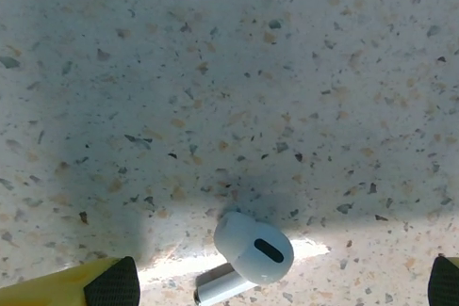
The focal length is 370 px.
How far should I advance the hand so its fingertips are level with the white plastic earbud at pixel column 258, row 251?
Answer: 5 mm.
